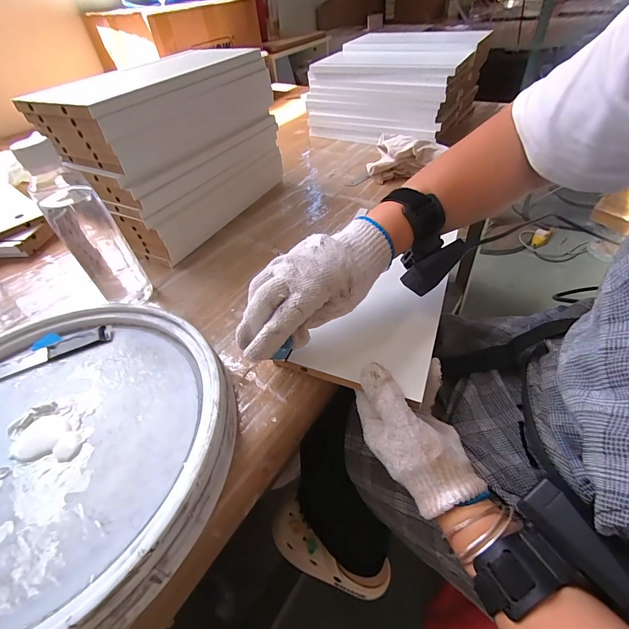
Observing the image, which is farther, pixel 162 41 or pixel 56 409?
pixel 162 41

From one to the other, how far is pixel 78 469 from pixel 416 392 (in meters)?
0.274

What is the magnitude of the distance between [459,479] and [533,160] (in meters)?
0.278

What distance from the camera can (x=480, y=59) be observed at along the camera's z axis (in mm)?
740

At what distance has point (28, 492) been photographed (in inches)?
9.80

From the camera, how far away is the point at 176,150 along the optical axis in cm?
44.0

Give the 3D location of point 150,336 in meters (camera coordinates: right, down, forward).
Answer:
(-0.171, 0.023, 0.355)

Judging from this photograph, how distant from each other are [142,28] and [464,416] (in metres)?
1.329

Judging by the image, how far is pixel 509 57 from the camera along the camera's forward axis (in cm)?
200.5

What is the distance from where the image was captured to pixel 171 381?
1.013 ft

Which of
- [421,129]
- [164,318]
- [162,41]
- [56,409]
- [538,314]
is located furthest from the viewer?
[162,41]

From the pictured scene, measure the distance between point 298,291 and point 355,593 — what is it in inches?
25.58

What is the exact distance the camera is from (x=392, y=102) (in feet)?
2.257

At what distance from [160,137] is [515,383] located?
0.501m

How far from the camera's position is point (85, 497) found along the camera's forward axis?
24.3 cm

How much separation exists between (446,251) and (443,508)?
22.7 cm

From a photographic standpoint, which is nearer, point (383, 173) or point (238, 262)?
point (238, 262)

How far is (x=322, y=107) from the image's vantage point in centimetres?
77.5

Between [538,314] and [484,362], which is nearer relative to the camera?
[484,362]

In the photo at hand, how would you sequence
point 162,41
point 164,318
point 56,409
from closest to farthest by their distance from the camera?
point 56,409, point 164,318, point 162,41

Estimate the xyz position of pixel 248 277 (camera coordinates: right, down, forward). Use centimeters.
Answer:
(-8.7, -4.8, 44.6)

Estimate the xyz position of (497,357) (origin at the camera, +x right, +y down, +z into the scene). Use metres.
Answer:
(0.207, 0.048, 0.387)

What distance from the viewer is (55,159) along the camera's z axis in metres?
0.314
